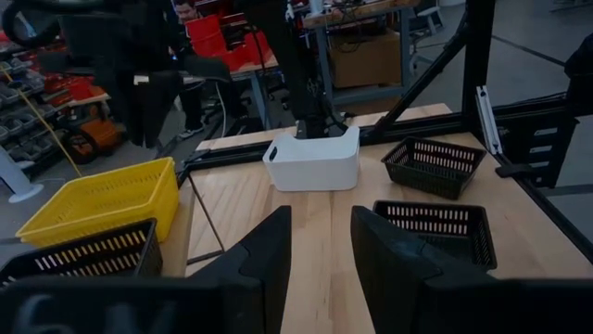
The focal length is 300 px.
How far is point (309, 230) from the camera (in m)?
0.544
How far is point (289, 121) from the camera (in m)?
3.175
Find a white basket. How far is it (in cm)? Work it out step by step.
Location: (311, 165)
Endpoints: (264, 163), (358, 157)
Apparent span = √((358 - 264)² + (163 - 157)²) = 94 px
Physical span ≈ 19.3 cm
Depth = focal length × physical span / apparent span = 300 × 19.3 / 94 = 61.6 cm
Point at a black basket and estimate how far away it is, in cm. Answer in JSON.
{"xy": [429, 157], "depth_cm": 63.5}
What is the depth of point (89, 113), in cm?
372.4
